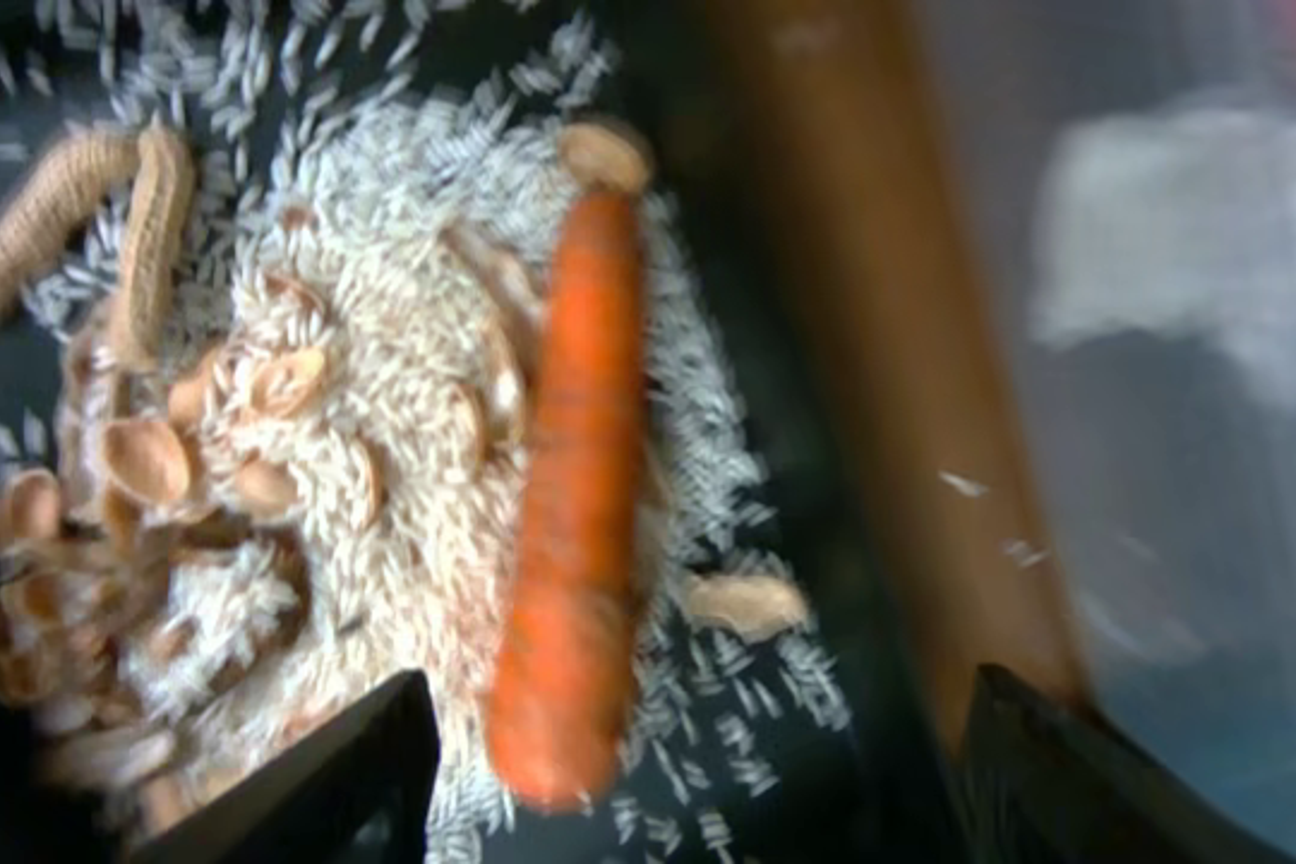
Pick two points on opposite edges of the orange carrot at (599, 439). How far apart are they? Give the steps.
Actual size ≈ 12.4 cm
Edges: (545, 807), (633, 211)
Size in the image = √((633 − 545)² + (807 − 211)²) = 602 px
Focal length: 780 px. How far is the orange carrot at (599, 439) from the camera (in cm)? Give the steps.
Depth = focal length × actual size ÷ size in the image = 780 × 12.4 ÷ 602 = 16.1 cm
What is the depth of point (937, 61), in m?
0.187
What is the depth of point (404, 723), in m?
0.086
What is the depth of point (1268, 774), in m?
0.230
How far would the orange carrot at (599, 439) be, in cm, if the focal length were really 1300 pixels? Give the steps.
Depth = focal length × actual size ÷ size in the image = 1300 × 12.4 ÷ 602 = 26.8 cm
